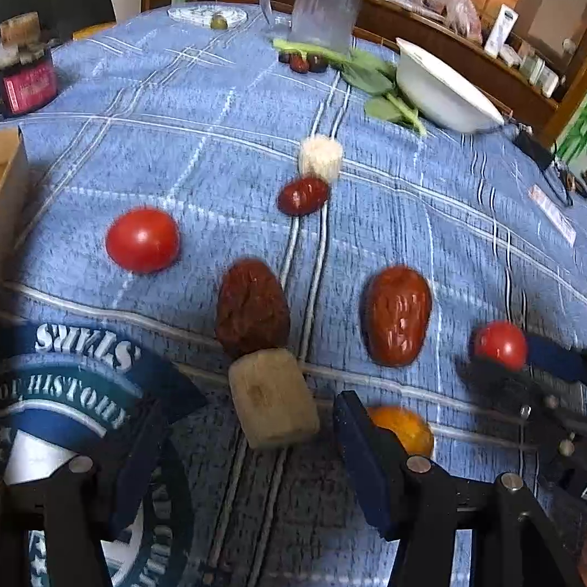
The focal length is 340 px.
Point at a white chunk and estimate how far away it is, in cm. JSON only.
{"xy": [274, 402], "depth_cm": 10.5}
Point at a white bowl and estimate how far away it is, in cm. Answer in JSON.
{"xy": [445, 97], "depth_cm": 24.6}
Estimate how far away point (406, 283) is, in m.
0.14
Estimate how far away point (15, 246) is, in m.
0.14
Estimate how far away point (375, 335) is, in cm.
13.8
